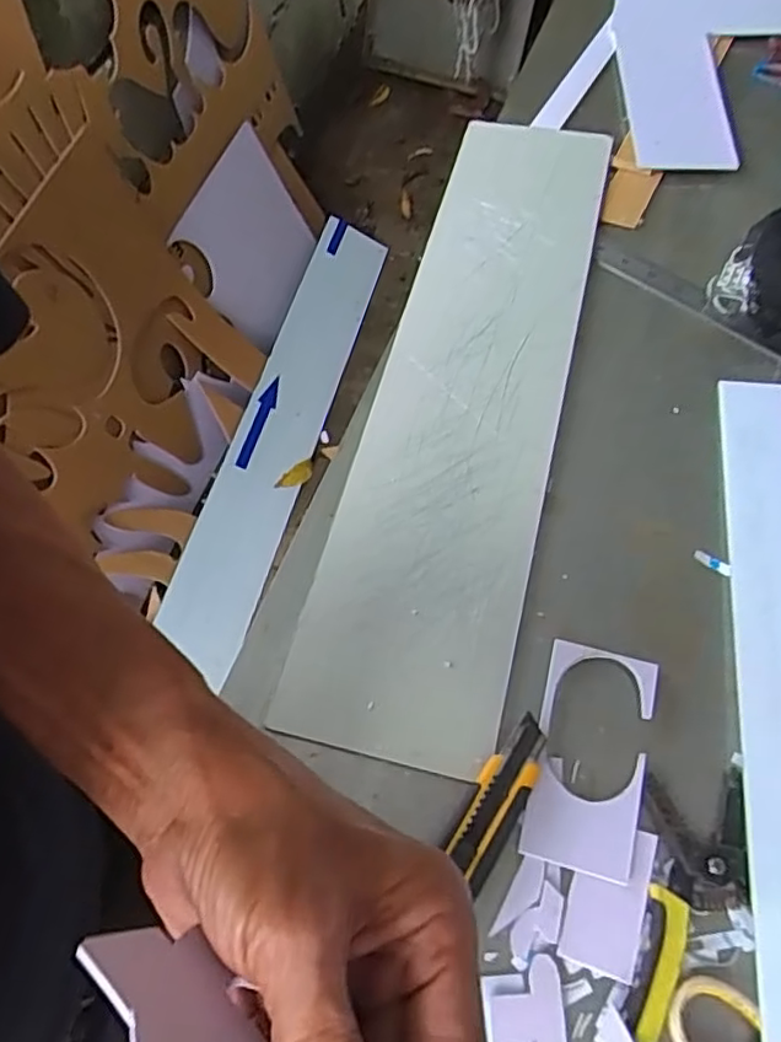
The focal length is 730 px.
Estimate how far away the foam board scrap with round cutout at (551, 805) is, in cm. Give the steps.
Opposite edges: (610, 652), (574, 873)
Actual size ~ 13.0 cm
Size in the image = sqrt((610 - 574)**2 + (873 - 652)**2) = 224 px
Depth = focal length * actual size / size in the image = 730 * 13.0 / 224 = 42.4 cm
